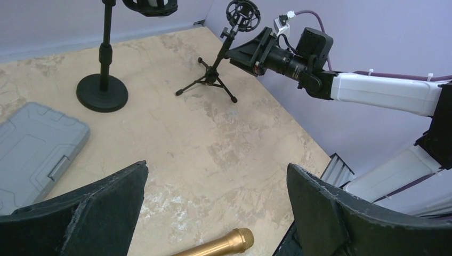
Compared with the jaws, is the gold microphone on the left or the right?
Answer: Right.
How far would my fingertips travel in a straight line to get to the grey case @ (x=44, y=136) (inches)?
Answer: Around 16.1 in.
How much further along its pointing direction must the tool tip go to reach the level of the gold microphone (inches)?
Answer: Around 2.3 in.
